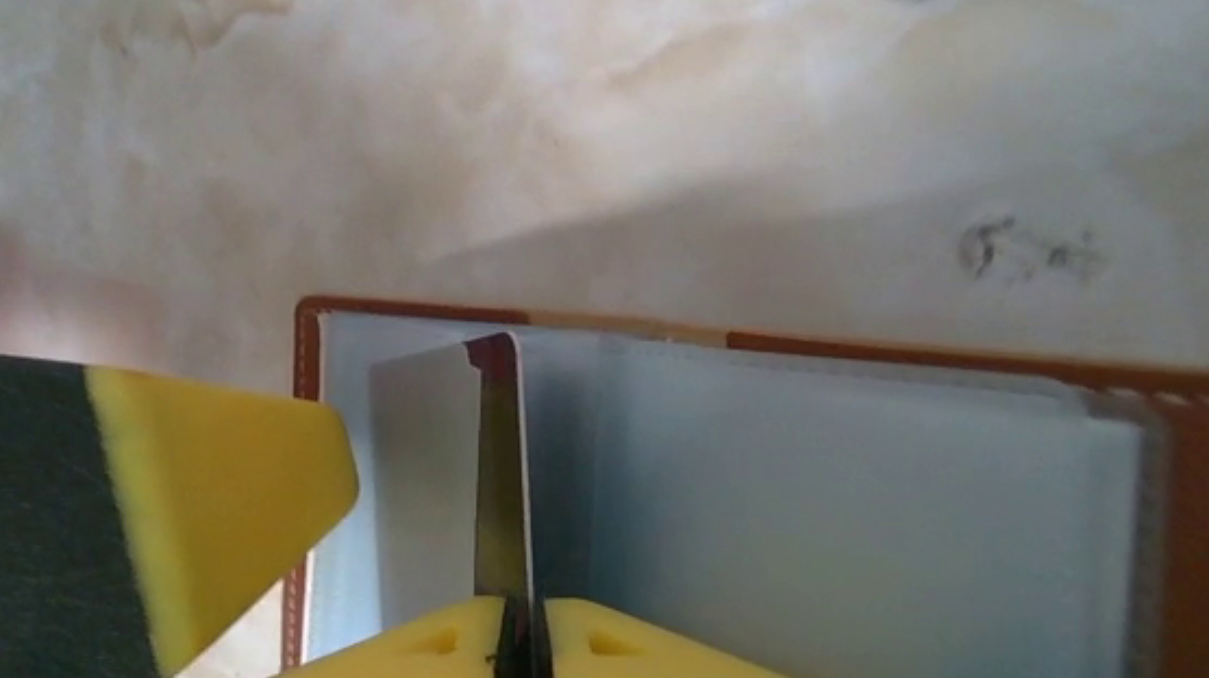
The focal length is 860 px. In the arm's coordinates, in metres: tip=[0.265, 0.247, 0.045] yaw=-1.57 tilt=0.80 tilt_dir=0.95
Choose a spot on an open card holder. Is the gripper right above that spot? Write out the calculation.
Open card holder: at (1186, 507)
Going straight down, the gripper lands at: (651, 581)
Gap right in the image ≈ 0.056 m
Gap up in the image ≈ 0.017 m
Image right, in the arm's axes = (cos(yaw), sin(yaw)) = (cos(-1.57), sin(-1.57)) = (0.001, -1.000)
Image up, in the arm's axes = (-sin(yaw), cos(yaw)) = (1.000, 0.001)
Move = gap right × image right + gap up × image up = 0.056 × (0.001, -1.000) + 0.017 × (1.000, 0.001) = (0.017, -0.056) m
Goal = tip + move = (0.265, 0.247) + (0.017, -0.056) = (0.282, 0.191) m
Length of the move = √(0.017² + (-0.056)²) = 0.059 m
Lined up (within 0.02 m)? 0.059 ≥ 0.02, so no
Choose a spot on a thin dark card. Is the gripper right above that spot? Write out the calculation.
Thin dark card: at (503, 442)
Going straight down, the gripper lands at: (651, 581)
Gap right in the image ≈ -0.019 m
Gap up in the image ≈ 0.018 m
Image right, in the arm's axes = (cos(yaw), sin(yaw)) = (cos(-1.57), sin(-1.57)) = (0.001, -1.000)
Image up, in the arm's axes = (-sin(yaw), cos(yaw)) = (1.000, 0.001)
Move = gap right × image right + gap up × image up = -0.019 × (0.001, -1.000) + 0.018 × (1.000, 0.001) = (0.018, 0.019) m
Goal = tip + move = (0.265, 0.247) + (0.018, 0.019) = (0.283, 0.266) m
Length of the move = √(0.018² + 0.019²) = 0.026 m
Lined up (within 0.02 m)? 0.026 ≥ 0.02, so no
